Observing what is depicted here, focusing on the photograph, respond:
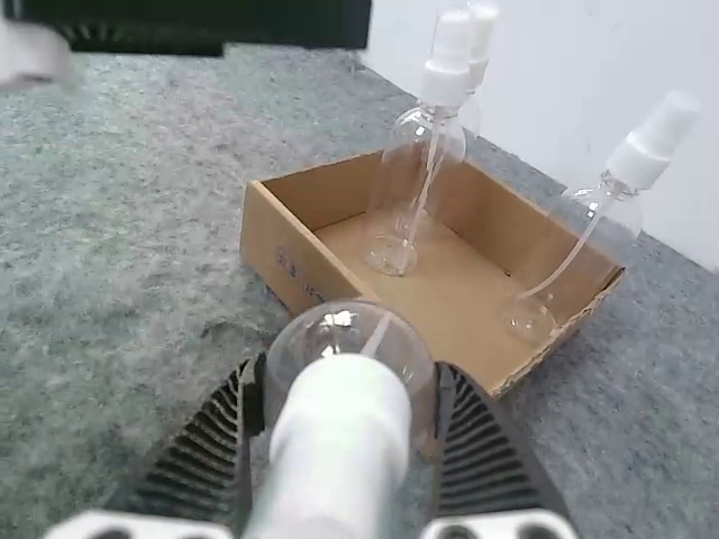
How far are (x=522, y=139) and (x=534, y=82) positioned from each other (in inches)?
2.46

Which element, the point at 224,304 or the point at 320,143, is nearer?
the point at 224,304

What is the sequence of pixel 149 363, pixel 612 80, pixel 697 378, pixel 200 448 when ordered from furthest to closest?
pixel 612 80
pixel 697 378
pixel 149 363
pixel 200 448

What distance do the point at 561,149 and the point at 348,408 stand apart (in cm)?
52.6

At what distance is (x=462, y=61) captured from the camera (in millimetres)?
293

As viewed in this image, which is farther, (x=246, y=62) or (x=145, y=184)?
(x=246, y=62)

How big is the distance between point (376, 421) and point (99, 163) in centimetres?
37.9

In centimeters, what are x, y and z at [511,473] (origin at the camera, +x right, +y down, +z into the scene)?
(2.6, 3.7, 9.3)

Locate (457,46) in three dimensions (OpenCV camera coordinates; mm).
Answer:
(50, -125, 285)

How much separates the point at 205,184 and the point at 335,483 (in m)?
0.360

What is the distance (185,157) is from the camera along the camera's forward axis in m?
0.424

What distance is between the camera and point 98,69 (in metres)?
0.504

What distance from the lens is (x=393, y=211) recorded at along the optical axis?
36.5 cm

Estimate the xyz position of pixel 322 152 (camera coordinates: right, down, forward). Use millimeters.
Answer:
(-45, -116, 495)

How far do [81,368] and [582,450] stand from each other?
285mm

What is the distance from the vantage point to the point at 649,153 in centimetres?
25.4

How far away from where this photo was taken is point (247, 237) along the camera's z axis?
0.343 m

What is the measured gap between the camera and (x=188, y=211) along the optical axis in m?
0.375

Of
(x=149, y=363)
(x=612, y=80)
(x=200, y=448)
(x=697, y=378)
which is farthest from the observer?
(x=612, y=80)

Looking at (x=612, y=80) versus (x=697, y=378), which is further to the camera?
(x=612, y=80)

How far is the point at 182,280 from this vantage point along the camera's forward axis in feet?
1.072

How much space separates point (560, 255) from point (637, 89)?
0.844 ft

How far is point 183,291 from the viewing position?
0.321 m
